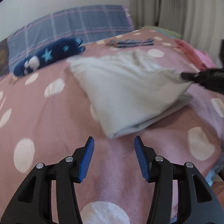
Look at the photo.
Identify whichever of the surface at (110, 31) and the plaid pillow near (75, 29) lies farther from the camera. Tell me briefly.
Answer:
Farther: the surface at (110, 31)
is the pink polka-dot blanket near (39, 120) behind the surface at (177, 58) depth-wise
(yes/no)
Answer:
No
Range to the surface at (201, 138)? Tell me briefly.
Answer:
I'd say 13.6 centimetres.
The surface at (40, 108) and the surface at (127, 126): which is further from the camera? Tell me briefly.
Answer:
The more distant is the surface at (40, 108).
